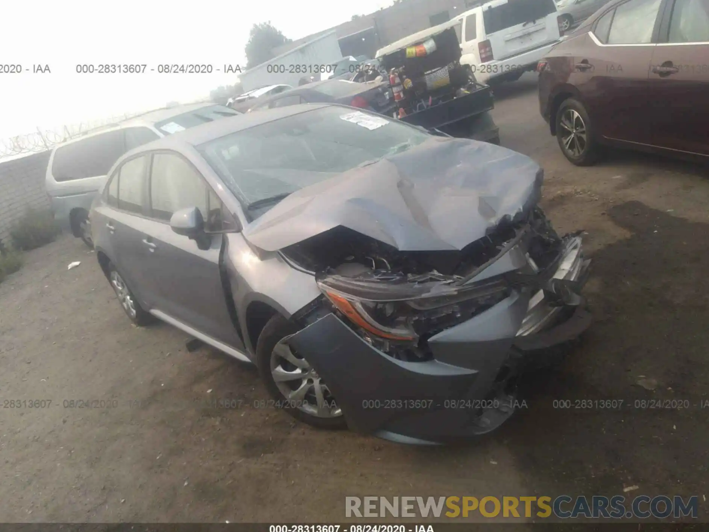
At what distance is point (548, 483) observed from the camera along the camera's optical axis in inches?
98.3

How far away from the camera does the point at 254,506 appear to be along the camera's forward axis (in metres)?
2.84

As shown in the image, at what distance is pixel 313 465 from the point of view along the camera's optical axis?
3003 mm

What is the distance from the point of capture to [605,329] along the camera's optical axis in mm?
3353

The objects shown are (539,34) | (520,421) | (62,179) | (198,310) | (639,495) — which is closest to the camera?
(639,495)

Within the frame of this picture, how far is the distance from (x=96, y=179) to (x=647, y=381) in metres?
7.66

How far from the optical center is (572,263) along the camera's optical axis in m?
2.92

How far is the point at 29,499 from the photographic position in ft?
11.4

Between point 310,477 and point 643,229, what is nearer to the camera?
point 310,477

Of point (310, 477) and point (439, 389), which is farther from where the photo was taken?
point (310, 477)

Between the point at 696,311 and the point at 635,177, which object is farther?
the point at 635,177

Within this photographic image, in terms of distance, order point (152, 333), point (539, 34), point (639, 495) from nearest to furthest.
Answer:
point (639, 495) < point (152, 333) < point (539, 34)

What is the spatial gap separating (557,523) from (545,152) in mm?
5457

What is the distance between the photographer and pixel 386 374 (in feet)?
8.03

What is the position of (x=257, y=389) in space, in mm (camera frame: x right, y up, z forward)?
(-676, -863, 3810)

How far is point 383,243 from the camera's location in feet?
9.04

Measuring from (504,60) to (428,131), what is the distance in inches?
292

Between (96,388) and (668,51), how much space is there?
17.9ft

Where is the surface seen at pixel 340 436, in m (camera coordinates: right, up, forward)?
(-0.08, -0.99, 3.16)

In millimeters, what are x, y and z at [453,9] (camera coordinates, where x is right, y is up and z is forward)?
(6758, 17521, 37356)

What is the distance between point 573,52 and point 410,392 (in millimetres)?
4586

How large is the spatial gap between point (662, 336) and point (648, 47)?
2832mm

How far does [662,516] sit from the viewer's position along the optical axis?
7.33 ft
